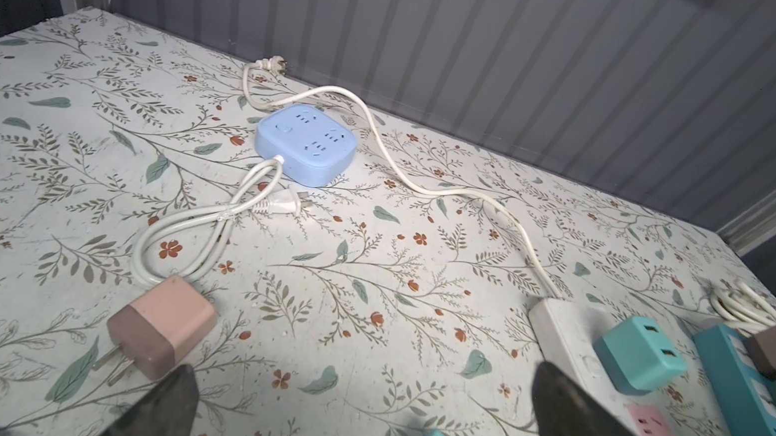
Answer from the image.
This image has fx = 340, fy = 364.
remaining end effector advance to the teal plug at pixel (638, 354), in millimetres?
114 millimetres
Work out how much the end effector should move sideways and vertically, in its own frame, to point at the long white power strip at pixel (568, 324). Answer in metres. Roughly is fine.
right by 0.19 metres, then down by 0.15 metres
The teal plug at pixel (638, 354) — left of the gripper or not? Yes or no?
no
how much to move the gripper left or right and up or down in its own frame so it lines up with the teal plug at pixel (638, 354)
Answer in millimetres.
right by 212 millimetres, then down by 133 millimetres
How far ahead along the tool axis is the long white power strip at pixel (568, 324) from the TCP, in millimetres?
157 millimetres
